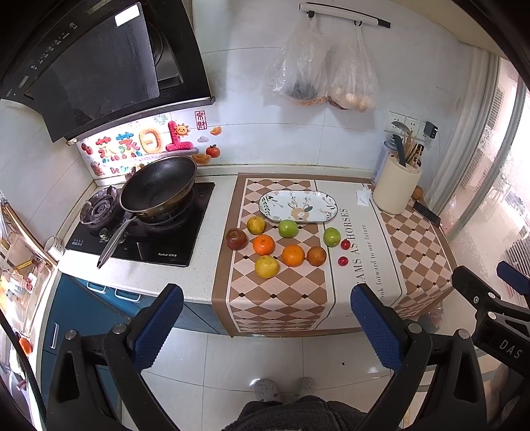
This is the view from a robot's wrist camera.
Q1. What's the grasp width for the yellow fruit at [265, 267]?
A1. Approx. 61 millimetres

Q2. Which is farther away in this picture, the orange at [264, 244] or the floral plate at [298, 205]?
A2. The floral plate

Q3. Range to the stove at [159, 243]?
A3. Approx. 625 millimetres

